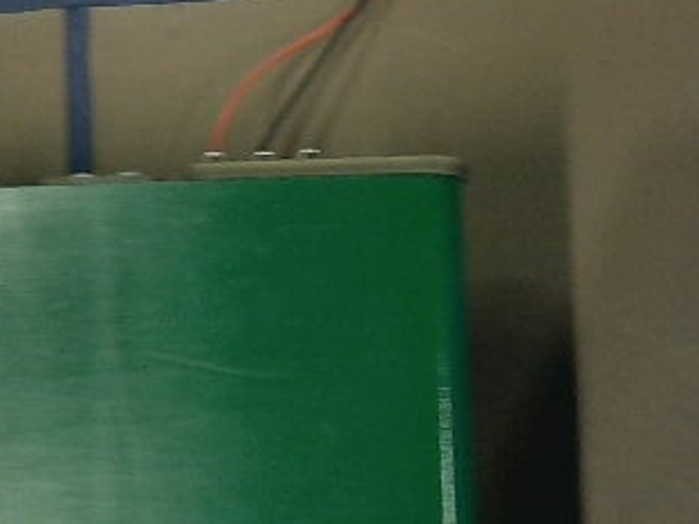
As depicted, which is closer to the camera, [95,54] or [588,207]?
[588,207]

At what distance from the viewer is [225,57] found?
388 mm

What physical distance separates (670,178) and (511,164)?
0.056m

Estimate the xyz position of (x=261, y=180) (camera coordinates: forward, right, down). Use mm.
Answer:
(313, -26, -24)

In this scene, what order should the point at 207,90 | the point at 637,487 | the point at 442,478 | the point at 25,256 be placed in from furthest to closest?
the point at 207,90 → the point at 637,487 → the point at 25,256 → the point at 442,478

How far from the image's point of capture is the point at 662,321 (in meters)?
0.361

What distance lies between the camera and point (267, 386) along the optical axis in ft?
1.012

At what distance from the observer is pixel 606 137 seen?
369mm

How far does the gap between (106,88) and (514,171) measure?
15.2 cm

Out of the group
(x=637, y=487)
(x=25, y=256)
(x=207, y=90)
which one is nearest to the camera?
(x=25, y=256)

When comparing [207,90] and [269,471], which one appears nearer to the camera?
[269,471]

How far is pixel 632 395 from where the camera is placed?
1.180 ft

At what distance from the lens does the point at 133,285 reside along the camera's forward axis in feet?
1.037

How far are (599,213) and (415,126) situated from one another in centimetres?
7.2

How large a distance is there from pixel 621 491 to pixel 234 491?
0.459 ft

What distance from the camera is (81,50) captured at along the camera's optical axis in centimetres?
39.6

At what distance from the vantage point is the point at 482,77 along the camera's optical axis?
1.234 feet

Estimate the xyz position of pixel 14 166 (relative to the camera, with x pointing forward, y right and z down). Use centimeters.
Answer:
(39.5, -12.4, -3.5)

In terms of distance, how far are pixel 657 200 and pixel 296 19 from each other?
145 mm

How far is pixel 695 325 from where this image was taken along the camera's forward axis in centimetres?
36.0

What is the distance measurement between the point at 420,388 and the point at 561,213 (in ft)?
0.331

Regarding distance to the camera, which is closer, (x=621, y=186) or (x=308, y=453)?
(x=308, y=453)

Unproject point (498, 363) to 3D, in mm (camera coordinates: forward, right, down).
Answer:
(365, 53, 36)
